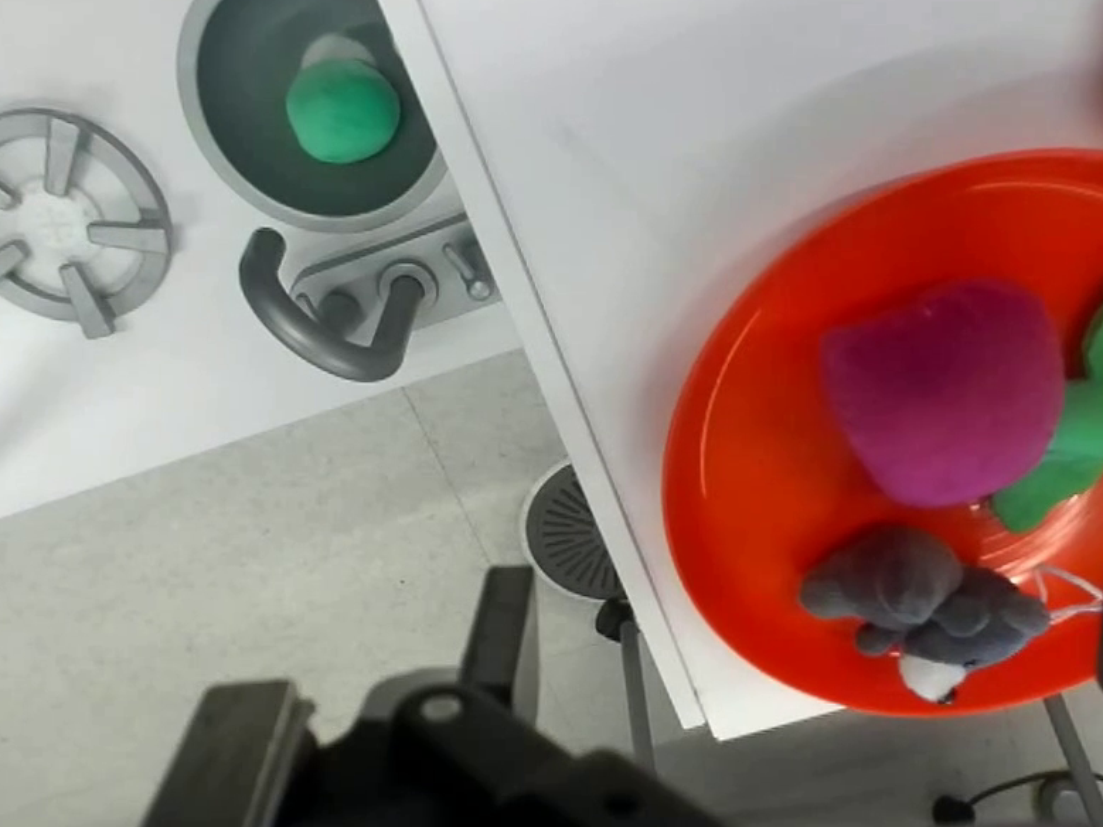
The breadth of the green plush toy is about 0.062 m.
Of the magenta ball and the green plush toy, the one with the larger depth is the green plush toy.
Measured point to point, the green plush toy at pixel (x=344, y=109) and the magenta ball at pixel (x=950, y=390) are 0.432 m apart.
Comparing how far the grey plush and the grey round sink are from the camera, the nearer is the grey plush.
